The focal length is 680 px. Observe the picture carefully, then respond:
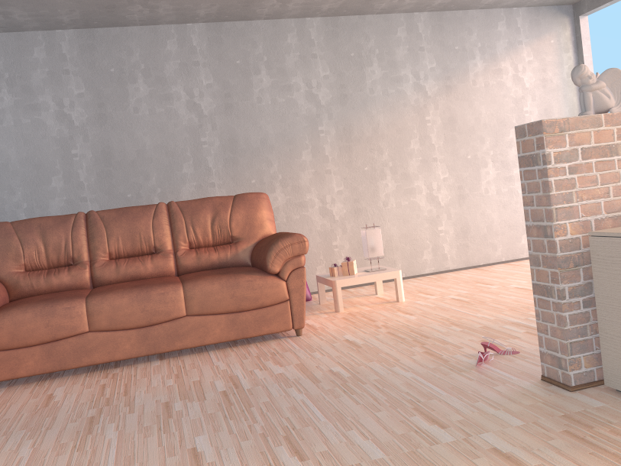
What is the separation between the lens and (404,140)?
6295 mm

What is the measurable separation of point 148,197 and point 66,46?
4.55ft

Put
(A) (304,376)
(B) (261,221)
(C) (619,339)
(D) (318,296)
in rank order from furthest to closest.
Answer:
(D) (318,296) > (B) (261,221) > (A) (304,376) > (C) (619,339)

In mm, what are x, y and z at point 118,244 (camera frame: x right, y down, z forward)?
(-1315, 80, 4706)

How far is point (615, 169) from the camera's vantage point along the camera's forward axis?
103 inches

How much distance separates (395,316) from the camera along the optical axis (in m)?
4.57

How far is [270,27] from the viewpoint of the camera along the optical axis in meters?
5.97

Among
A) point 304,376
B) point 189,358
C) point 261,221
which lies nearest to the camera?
point 304,376

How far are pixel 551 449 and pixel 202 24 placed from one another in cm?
479

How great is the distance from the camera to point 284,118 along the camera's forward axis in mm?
6022

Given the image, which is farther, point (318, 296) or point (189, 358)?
point (318, 296)

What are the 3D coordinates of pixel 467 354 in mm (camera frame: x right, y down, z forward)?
(781, 604, 3343)

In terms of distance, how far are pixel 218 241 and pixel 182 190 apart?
3.66 ft

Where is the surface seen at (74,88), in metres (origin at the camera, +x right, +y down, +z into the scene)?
(-1.93, -1.18, 5.61)

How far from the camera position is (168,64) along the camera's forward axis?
5.78m

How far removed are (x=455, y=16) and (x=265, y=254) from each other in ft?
11.3

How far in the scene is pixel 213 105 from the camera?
19.3 ft

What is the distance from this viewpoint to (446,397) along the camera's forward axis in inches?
108

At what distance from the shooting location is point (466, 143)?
21.1 ft

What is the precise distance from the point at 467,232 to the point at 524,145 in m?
3.85

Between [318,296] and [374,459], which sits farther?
[318,296]

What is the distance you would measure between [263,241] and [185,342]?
94cm
